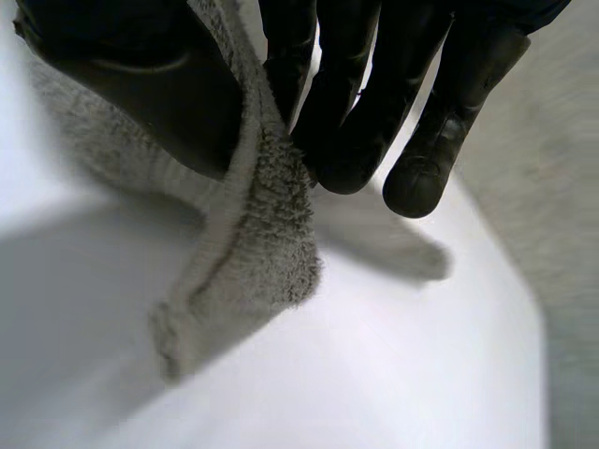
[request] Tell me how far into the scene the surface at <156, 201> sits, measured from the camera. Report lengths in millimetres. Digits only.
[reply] 202
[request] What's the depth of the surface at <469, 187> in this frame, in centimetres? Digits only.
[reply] 68.4
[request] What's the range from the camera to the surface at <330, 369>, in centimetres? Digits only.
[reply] 23.3
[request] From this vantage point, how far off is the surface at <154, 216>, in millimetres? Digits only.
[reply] 198
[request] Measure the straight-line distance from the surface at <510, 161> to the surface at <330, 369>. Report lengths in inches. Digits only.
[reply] 22.5
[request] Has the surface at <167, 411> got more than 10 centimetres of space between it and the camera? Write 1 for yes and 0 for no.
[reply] 1
